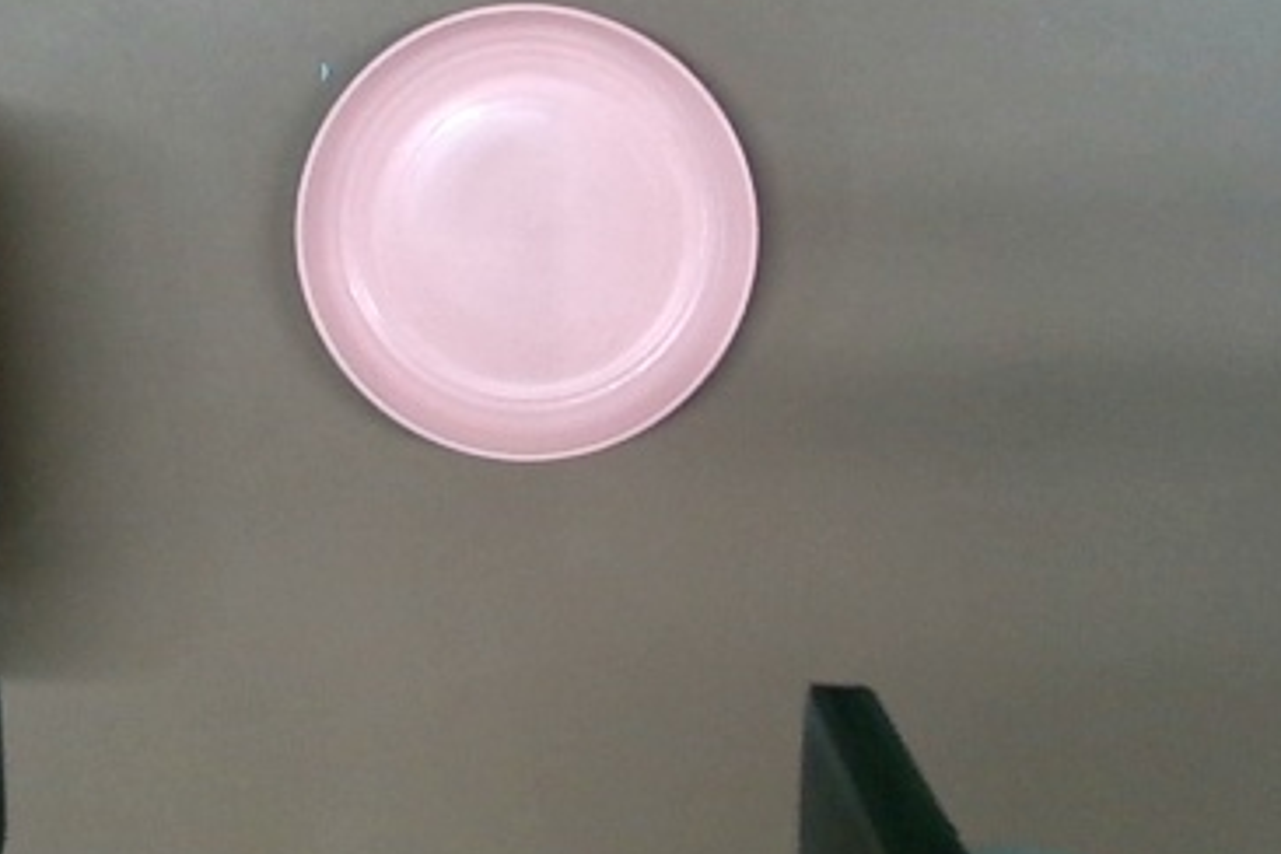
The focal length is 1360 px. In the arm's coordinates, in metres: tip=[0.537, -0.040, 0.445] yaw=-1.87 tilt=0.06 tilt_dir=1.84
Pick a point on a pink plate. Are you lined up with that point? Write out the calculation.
Pink plate: at (530, 215)
Where the gripper would land: (517, 265)
Offset right in the picture: about 0.006 m
Offset up in the picture: about 0.023 m
Picture right, in the arm's axes = (cos(yaw), sin(yaw)) = (cos(-1.87), sin(-1.87)) = (-0.295, -0.956)
Picture up, in the arm's axes = (-sin(yaw), cos(yaw)) = (0.956, -0.295)
Move = offset right * picture right + offset up * picture up = 0.006 * (-0.295, -0.956) + 0.023 * (0.956, -0.295) = (0.020, -0.013) m
Goal = tip + move = (0.537, -0.040) + (0.020, -0.013) = (0.557, -0.053) m
Length of the move = sqrt(0.020^2 + (-0.013)^2) = 0.024 m
Lined up (within 0.02 m)? 0.024 >= 0.02, so no
